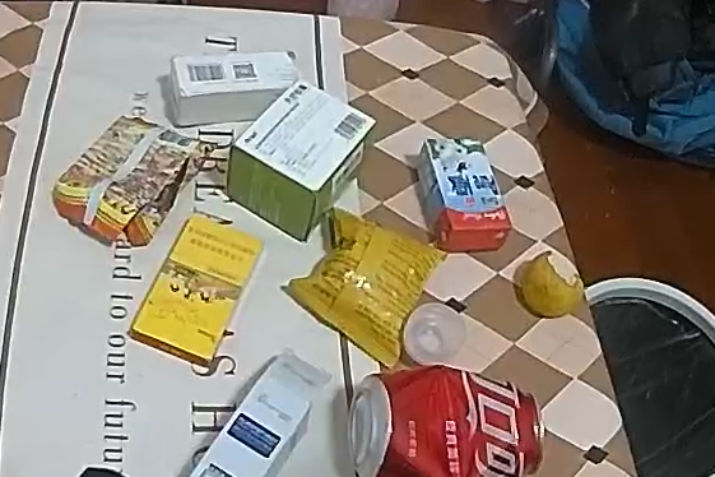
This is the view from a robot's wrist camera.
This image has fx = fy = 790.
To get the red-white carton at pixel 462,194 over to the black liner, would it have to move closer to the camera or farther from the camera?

farther

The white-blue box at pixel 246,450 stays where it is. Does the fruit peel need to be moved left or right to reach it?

left

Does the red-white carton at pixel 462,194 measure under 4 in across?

yes

